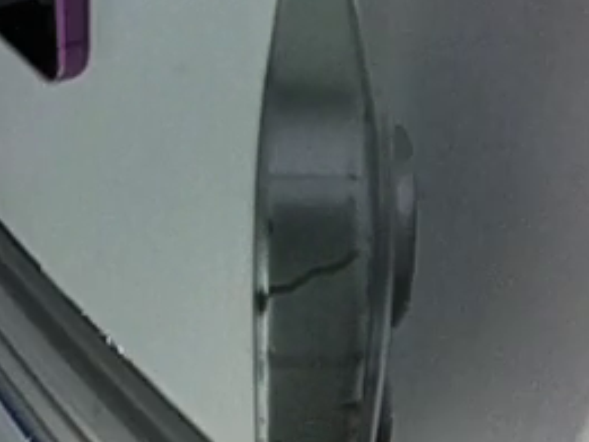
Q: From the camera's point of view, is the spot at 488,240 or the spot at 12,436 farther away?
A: spot at 12,436
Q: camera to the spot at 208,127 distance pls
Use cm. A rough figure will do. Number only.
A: 16
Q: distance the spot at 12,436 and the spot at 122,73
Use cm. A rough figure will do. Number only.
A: 23
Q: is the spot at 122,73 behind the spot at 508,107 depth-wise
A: yes
